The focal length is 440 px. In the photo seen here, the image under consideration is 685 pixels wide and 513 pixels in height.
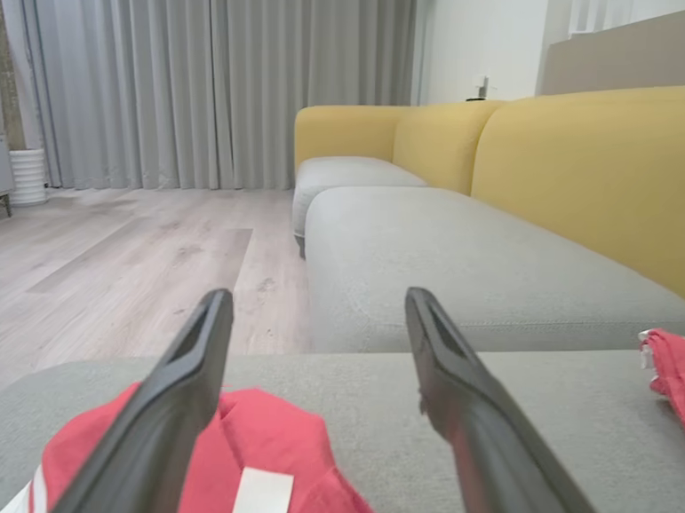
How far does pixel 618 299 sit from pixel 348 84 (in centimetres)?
321.5

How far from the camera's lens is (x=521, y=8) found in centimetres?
188.8

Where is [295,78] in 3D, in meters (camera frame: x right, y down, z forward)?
(-0.372, -1.402, 3.438)

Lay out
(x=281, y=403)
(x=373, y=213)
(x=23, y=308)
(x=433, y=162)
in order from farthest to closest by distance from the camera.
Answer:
(x=433, y=162) → (x=23, y=308) → (x=373, y=213) → (x=281, y=403)

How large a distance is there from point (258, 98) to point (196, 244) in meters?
1.857

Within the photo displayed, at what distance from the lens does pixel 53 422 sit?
32.6cm

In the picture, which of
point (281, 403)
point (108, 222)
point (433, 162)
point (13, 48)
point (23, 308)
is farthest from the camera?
point (13, 48)

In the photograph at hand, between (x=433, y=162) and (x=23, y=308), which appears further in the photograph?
(x=433, y=162)

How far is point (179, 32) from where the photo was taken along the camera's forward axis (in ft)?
10.582

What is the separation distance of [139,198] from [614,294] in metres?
3.078

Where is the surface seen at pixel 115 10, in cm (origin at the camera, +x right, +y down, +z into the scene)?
(-167.0, -182.5, 312.0)

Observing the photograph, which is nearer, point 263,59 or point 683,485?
point 683,485

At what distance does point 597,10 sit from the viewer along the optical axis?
5.424 ft

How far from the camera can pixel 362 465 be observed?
275 mm

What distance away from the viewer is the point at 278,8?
3.277 metres

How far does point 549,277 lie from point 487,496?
700 millimetres

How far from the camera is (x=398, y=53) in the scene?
3487 millimetres

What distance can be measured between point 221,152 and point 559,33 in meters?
2.566

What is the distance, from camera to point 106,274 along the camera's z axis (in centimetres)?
162.5

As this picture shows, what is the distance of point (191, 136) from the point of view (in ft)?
11.345

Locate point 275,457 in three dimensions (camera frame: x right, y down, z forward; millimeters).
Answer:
(-33, 101, 212)

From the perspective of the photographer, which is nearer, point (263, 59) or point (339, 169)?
point (339, 169)

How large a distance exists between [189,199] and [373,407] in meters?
3.046
